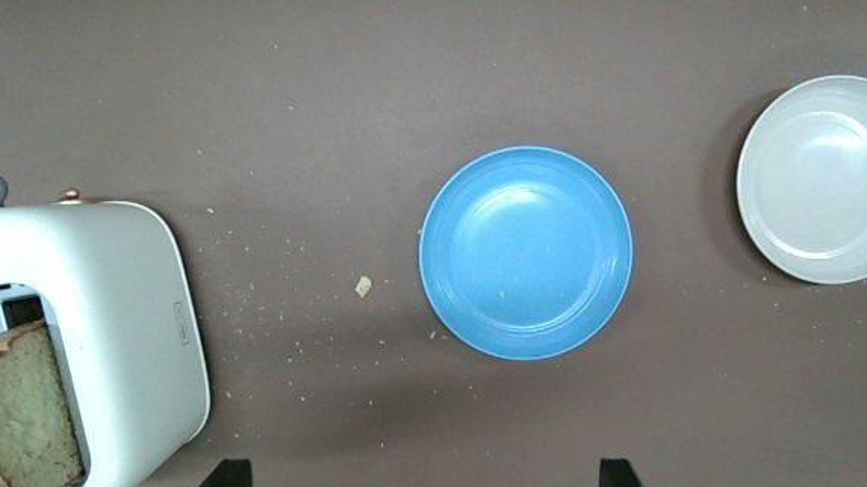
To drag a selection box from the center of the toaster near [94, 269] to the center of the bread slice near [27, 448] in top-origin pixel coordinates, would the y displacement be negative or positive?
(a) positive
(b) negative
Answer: a
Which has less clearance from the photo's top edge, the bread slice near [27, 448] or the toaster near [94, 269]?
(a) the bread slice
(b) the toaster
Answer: b
